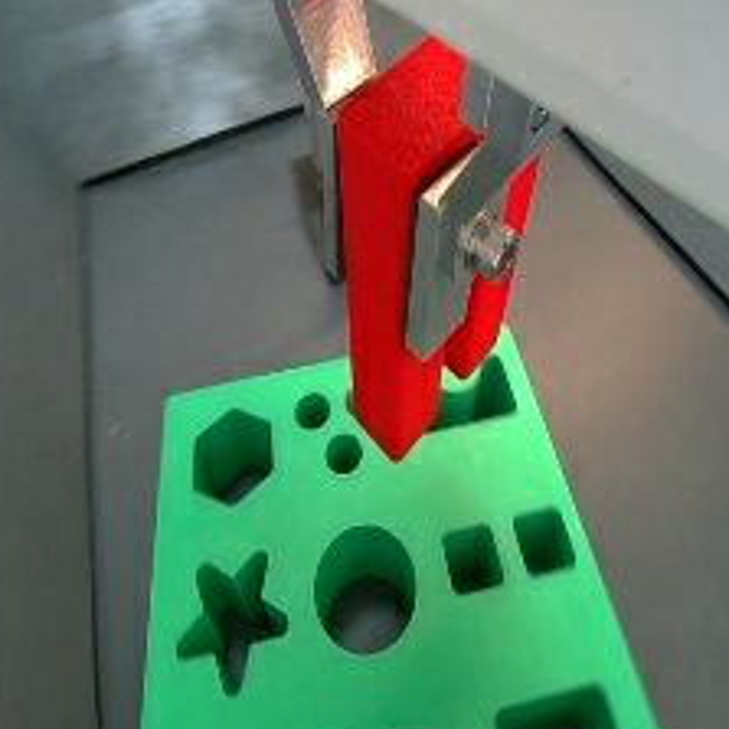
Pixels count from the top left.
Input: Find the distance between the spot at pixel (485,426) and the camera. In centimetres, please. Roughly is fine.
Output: 30 cm
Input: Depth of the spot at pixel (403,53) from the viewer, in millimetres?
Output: 620 mm
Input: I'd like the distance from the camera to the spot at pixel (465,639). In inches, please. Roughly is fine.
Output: 10 in
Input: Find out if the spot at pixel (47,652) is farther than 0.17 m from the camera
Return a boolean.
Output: true
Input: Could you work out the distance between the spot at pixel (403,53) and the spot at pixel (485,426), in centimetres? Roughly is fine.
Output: 44 cm
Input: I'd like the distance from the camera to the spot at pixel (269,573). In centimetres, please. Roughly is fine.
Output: 27 cm
